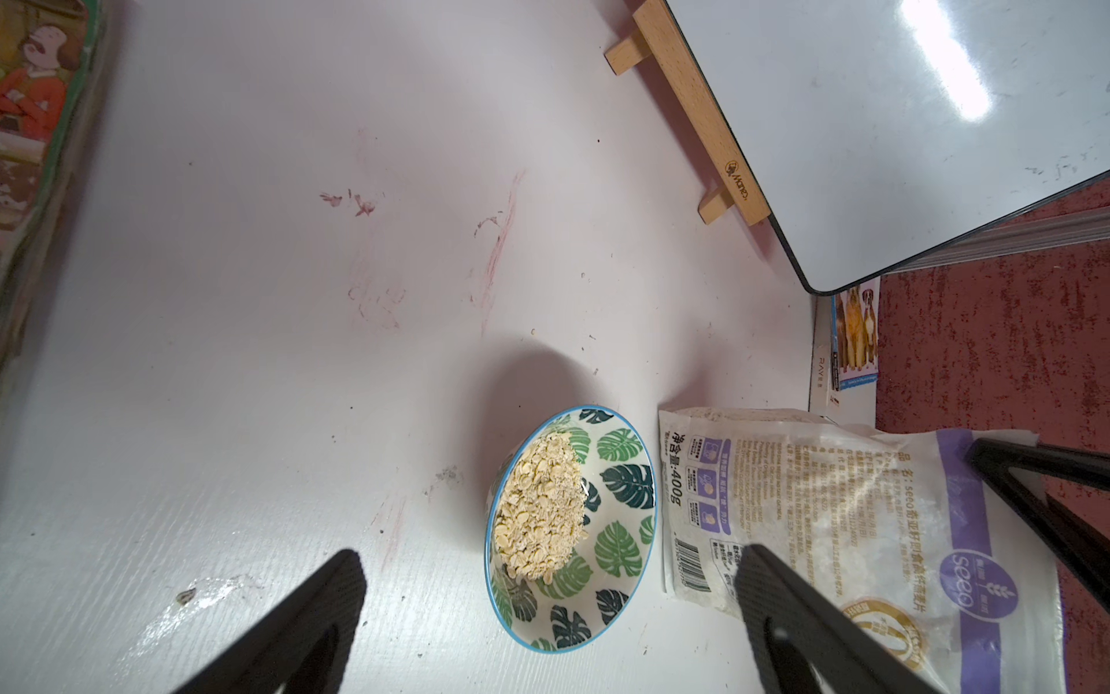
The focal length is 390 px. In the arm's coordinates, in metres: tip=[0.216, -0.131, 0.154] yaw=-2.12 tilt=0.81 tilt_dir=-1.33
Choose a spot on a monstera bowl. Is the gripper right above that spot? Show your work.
Monstera bowl: at (552, 615)
Where the gripper would land: (391, 461)
Error right in the picture ≈ 0.078 m
Error up in the picture ≈ -0.082 m
Picture right, in the arm's axes = (cos(yaw), sin(yaw)) = (cos(-2.12), sin(-2.12)) = (-0.522, -0.853)
Picture up, in the arm's axes = (-sin(yaw), cos(yaw)) = (0.853, -0.522)
Move = error right * picture right + error up * picture up = 0.078 * (-0.522, -0.853) + (-0.082) * (0.853, -0.522) = (-0.111, -0.024) m
Goal = tip + move = (0.216, -0.131) + (-0.111, -0.024) = (0.105, -0.155) m
Length of the move = sqrt((-0.111)^2 + (-0.024)^2) = 0.114 m
Lined up (within 0.02 m)? 0.114 >= 0.02, so no
